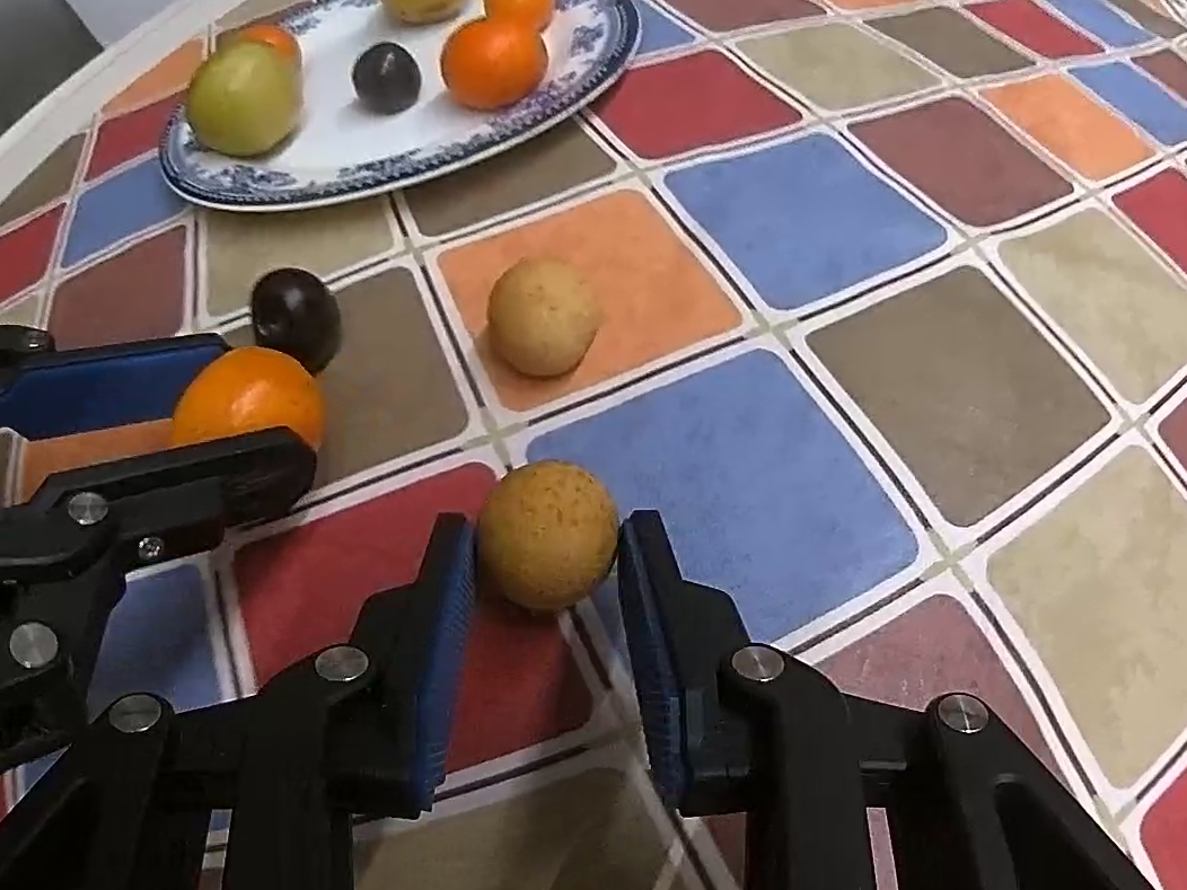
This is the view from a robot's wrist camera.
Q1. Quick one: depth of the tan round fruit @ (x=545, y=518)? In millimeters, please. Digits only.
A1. 114

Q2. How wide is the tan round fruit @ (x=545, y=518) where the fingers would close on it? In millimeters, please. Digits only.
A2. 24

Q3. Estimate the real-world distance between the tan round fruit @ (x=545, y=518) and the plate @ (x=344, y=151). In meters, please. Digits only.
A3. 0.18

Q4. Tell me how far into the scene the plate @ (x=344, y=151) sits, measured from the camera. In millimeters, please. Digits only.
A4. 246

